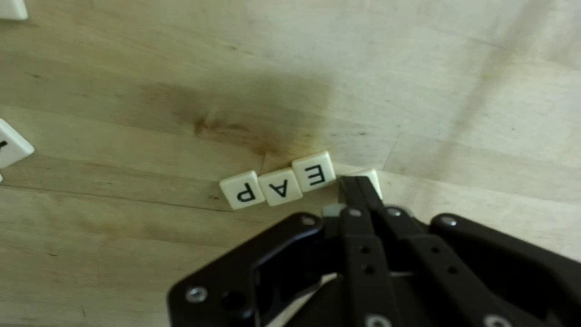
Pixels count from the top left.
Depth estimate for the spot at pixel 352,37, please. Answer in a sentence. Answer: The spot at pixel 352,37 sits 13.4 cm from the camera.
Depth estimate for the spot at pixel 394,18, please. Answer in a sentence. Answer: The spot at pixel 394,18 sits 13.1 cm from the camera.
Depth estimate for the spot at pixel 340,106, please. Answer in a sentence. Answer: The spot at pixel 340,106 sits 15.0 cm from the camera.
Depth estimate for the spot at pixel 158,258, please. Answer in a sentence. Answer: The spot at pixel 158,258 sits 19.5 cm from the camera.
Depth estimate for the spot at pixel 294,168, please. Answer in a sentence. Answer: The spot at pixel 294,168 sits 16.3 cm from the camera.
